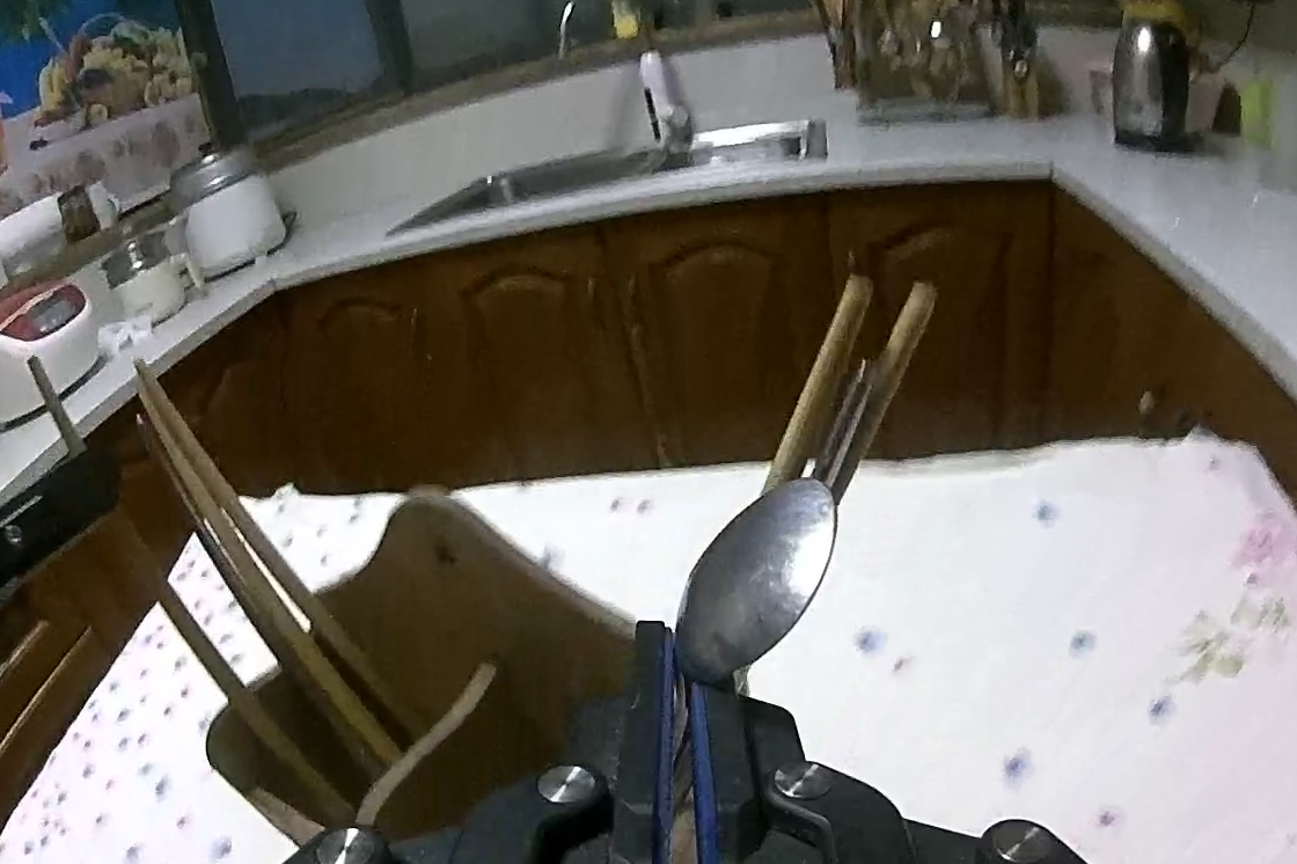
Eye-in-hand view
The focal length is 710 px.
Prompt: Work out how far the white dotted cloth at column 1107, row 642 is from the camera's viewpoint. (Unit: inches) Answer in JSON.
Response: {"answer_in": 11.2}

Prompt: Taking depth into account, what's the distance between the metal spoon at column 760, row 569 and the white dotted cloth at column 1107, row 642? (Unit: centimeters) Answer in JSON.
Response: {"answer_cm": 27.4}

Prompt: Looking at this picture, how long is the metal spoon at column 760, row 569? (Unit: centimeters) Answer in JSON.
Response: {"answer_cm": 3.6}

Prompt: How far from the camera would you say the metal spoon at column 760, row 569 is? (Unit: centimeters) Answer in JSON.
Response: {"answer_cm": 10.6}

